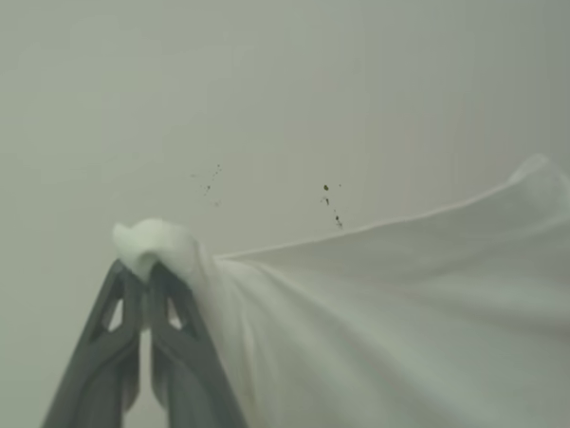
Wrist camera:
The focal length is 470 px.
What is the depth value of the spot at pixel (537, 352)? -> Around 0.360 m
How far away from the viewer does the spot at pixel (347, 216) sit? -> Around 0.383 m
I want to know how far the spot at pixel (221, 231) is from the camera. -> Around 0.384 m
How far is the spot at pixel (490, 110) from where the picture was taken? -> Around 0.422 m
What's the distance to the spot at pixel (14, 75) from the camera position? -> Around 0.388 m
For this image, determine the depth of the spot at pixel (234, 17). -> Around 0.461 m
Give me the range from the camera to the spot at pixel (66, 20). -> Around 0.412 m
